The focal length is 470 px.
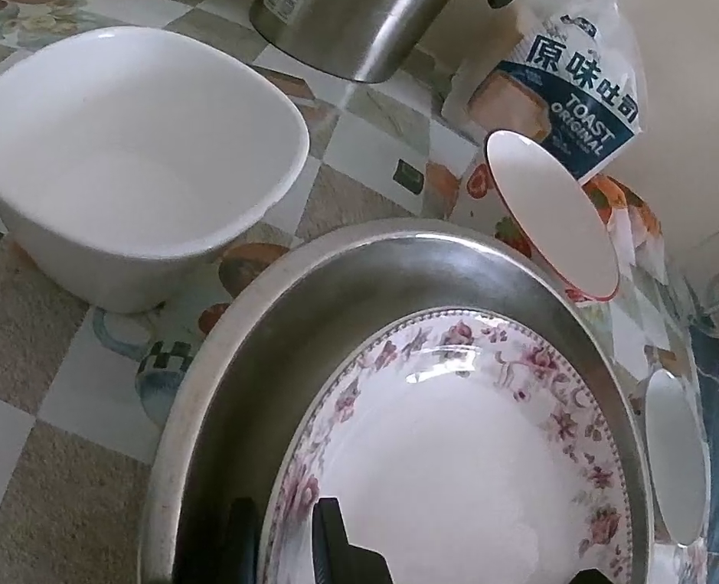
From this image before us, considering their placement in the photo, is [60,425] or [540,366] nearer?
[60,425]

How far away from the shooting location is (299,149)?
160mm

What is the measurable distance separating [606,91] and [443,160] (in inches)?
5.68

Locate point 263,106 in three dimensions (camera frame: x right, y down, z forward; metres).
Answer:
(-0.034, -0.074, 0.172)

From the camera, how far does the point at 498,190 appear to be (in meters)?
0.222

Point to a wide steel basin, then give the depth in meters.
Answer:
(206, 402), 0.099 meters

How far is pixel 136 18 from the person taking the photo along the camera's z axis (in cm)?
25.9

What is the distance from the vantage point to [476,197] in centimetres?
23.6

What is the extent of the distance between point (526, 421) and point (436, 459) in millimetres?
52

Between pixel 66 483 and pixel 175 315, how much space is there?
0.252 ft

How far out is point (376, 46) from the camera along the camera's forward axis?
313mm

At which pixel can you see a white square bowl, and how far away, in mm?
(129, 188), 190 mm

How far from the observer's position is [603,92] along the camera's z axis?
11.74 inches

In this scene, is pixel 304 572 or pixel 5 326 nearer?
pixel 304 572

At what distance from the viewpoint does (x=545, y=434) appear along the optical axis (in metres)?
0.191

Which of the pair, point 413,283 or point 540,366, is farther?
point 540,366

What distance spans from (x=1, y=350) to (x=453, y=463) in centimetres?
17.2

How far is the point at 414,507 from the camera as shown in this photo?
0.491 feet

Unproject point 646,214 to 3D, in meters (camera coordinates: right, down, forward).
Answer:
(0.318, -0.101, 0.448)
